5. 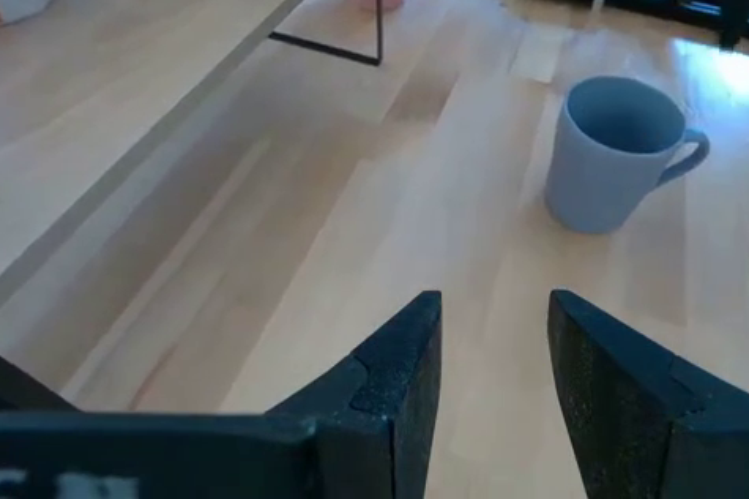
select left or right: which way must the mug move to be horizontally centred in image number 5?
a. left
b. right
a. left
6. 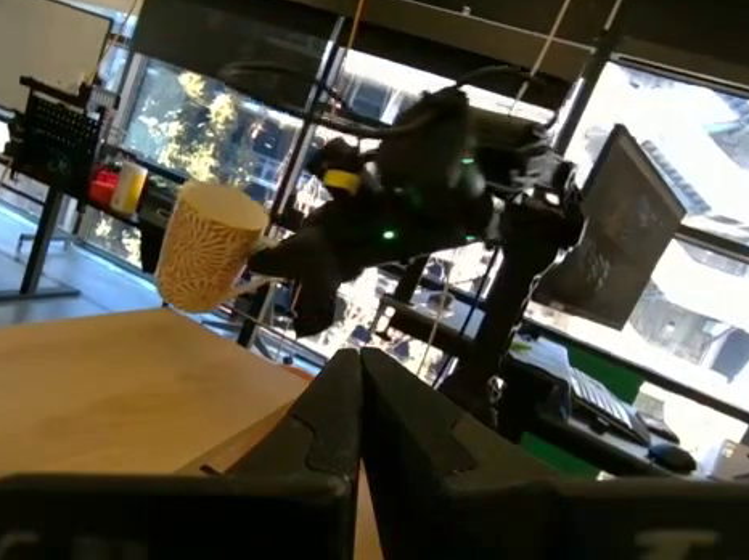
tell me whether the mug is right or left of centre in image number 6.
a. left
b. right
a. left
